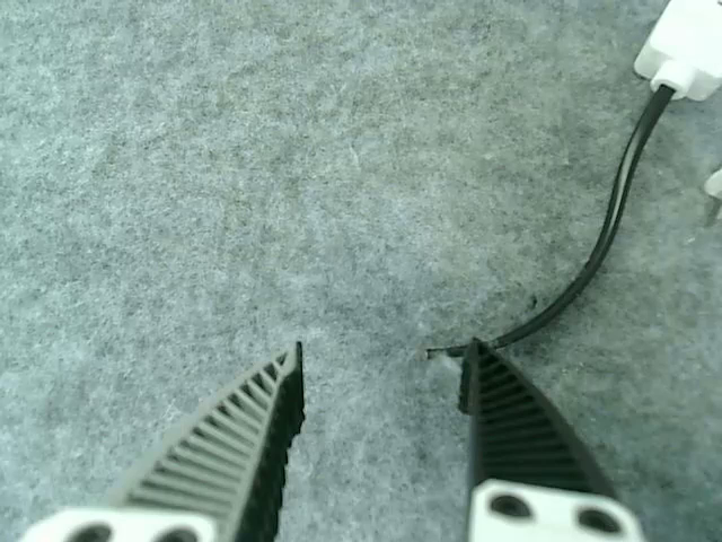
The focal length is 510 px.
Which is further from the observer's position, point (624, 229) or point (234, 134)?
point (234, 134)

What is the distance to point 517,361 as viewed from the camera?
166 millimetres

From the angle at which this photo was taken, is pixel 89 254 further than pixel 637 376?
Yes

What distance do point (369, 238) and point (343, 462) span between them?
0.249 feet

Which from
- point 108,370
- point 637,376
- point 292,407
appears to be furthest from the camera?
point 108,370

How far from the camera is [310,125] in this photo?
19.5cm

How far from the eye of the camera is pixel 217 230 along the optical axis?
189 millimetres

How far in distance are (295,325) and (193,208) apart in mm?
60

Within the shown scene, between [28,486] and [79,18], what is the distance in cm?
18.9

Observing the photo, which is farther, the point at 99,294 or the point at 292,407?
the point at 99,294

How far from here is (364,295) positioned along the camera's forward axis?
17.7 centimetres

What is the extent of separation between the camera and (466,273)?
17.5 centimetres

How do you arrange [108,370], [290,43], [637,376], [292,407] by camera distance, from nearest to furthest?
[292,407], [637,376], [108,370], [290,43]

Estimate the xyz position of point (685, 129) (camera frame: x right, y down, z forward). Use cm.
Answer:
(11.3, -4.9, 17.8)

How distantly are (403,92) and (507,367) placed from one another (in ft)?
0.40

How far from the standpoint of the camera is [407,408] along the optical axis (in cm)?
16.7

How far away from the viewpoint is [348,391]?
0.17 m

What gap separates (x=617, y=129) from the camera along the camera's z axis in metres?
0.18

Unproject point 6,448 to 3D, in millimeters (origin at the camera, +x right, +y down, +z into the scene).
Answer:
(-125, 62, 179)

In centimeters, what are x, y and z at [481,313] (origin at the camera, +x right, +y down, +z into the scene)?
(4.1, 1.4, 17.1)

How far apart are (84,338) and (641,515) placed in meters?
0.19

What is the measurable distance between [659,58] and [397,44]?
0.300ft

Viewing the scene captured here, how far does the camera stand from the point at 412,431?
0.17 meters
